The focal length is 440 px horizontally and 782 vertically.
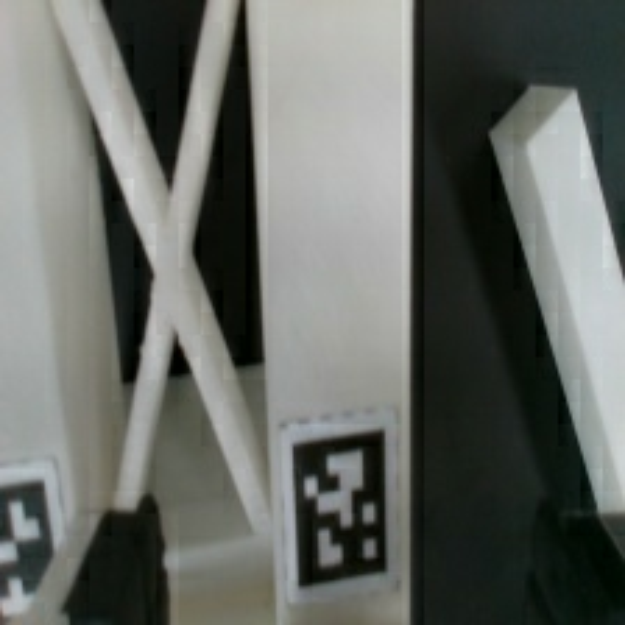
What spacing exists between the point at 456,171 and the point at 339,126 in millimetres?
117

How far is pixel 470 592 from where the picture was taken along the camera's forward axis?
22.2 centimetres

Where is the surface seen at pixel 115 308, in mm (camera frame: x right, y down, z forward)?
(-84, 0, 186)

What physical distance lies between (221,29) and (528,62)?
143 mm

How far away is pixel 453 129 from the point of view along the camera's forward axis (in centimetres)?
18.4

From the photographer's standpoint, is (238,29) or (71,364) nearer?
(71,364)

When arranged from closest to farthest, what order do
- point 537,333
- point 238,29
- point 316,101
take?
point 316,101, point 238,29, point 537,333

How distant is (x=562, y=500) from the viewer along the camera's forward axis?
218 millimetres

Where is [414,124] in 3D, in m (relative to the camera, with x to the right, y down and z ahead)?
(0.040, -0.043, 0.182)

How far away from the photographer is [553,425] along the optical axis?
0.210 m

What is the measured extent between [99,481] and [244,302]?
0.300ft

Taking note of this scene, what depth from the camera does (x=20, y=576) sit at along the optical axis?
0.093 metres

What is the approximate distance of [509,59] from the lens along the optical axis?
182 mm

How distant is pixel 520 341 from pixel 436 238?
5.0cm

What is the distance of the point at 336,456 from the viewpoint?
0.310 feet

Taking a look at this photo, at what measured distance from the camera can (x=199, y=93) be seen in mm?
92

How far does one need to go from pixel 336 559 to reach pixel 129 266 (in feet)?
0.410

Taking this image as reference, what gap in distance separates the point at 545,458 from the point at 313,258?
173 mm

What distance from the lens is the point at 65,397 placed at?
90mm

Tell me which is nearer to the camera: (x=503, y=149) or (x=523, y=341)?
(x=503, y=149)

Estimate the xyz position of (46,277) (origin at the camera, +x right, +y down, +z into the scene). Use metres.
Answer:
(-0.052, -0.003, 0.085)

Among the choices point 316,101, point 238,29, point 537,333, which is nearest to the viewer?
point 316,101

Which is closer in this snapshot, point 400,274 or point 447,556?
point 400,274
